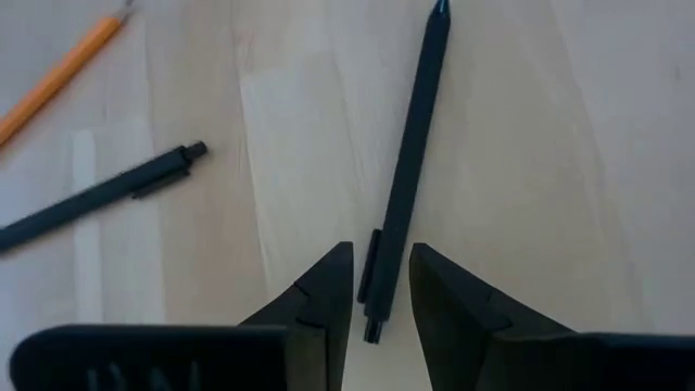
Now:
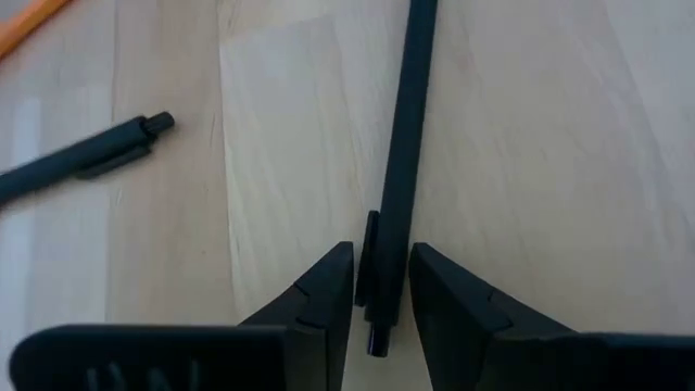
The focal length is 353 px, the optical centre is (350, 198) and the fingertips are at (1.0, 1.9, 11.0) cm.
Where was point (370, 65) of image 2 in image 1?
[368, 98]
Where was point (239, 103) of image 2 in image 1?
[260, 133]
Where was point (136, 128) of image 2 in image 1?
[178, 156]
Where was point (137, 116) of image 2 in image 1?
[178, 146]
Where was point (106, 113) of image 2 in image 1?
[149, 143]
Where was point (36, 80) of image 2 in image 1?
[86, 115]
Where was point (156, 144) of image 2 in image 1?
[193, 168]
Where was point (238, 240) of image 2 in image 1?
[267, 245]
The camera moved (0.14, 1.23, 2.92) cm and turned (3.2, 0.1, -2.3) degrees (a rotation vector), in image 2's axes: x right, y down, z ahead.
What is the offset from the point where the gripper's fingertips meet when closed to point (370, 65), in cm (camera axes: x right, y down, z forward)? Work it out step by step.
In image 1: (368, 98)
Lens distortion: small
Corrected for the turn = (368, 98) rotated by (-3.2, -0.1, 2.3) degrees = (371, 120)
Parallax in y = 120 − 65 = 55 px
Pixels from centre = 120 − 198 = -78 px
Depth = (focal length × move down − pixels from centre × move ahead) / parallax = (353 × 1.23 − (-78) × 2.92) / 55 = (434.19 − (-227.76)) / 55 = 661.95 / 55 = 12.0 cm
Right of the camera = (x − centre x) × depth / focal length = (370 − 350) × 12.0 / 353 = 0.7 cm
Down from the camera = (y − centre y) × depth / focal length = (65 − 198) × 12.0 / 353 = -4.5 cm
Offset = (right, down, depth) − fingertips = (0.7, -4.5, 12.0) − (1.0, 1.9, 11.0) = (-0.3, -6.4, 1.0) cm
Between the fingers? no
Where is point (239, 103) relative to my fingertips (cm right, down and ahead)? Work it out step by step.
In image 1: (260, 133)
Lens distortion: small
Corrected for the turn = (260, 133) rotated by (-3.2, -0.1, 2.3) degrees = (262, 150)
Parallax in y = 150 − 103 = 47 px
Pixels from centre = 150 − 198 = -48 px
Depth = (focal length × move down − pixels from centre × move ahead) / parallax = (353 × 1.23 − (-48) × 2.92) / 47 = (434.19 − (-140.16)) / 47 = 574.35 / 47 = 12.2 cm
Right of the camera = (x − centre x) × depth / focal length = (239 − 350) × 12.2 / 353 = -3.8 cm
Down from the camera = (y − centre y) × depth / focal length = (103 − 198) × 12.2 / 353 = -3.3 cm
Offset = (right, down, depth) − fingertips = (-3.8, -3.3, 12.2) − (1.0, 1.9, 11.0) = (-4.8, -5.2, 1.2) cm
Between the fingers? no
